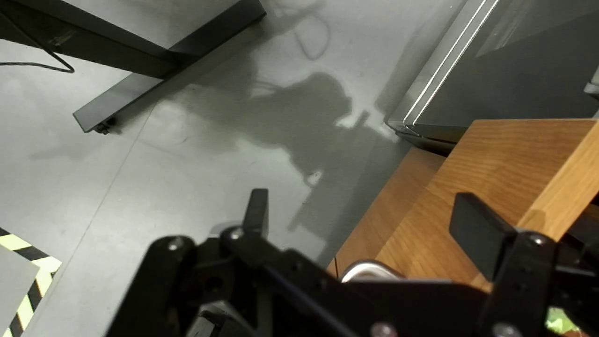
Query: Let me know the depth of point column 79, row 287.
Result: 1.122m
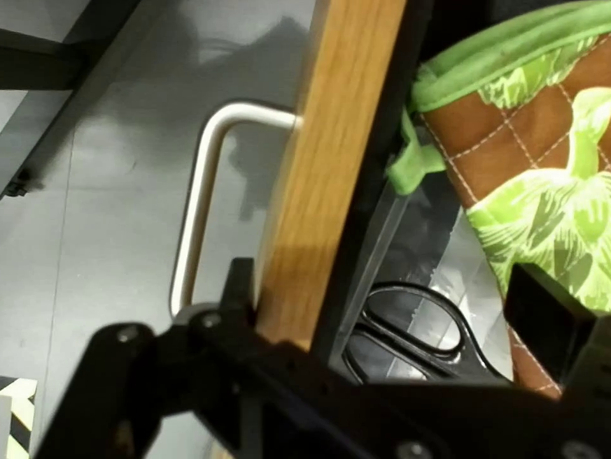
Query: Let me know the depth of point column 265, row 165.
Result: 1.003m
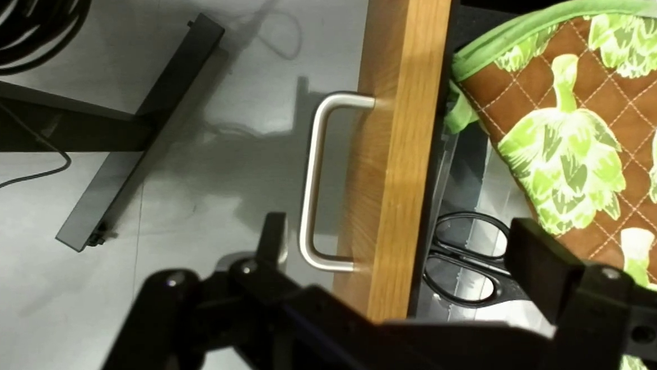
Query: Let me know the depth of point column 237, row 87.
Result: 1.010m
